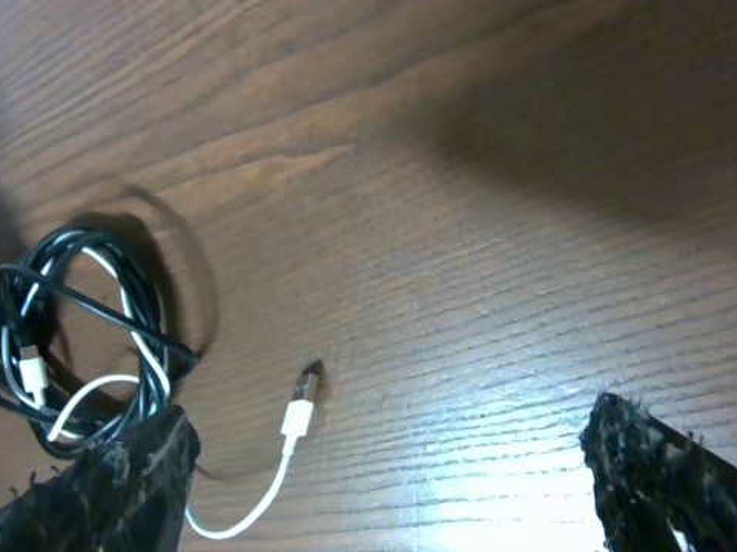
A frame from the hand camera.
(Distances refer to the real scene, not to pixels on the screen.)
Operator: Length of the straight line joining point (352, 252) and point (656, 327)?
Robot: Roughly 11.9 cm in a straight line.
Operator: Tell me how far into the scene point (217, 299) sits, measured from the camera.
Robot: 24.2 cm or so.
Operator: Determine whether point (578, 186) or point (117, 95) is closer to the camera.
Robot: Point (578, 186) is closer.
Operator: Quick sanity check: point (439, 287) more than 45 cm out from the camera?
Robot: No.
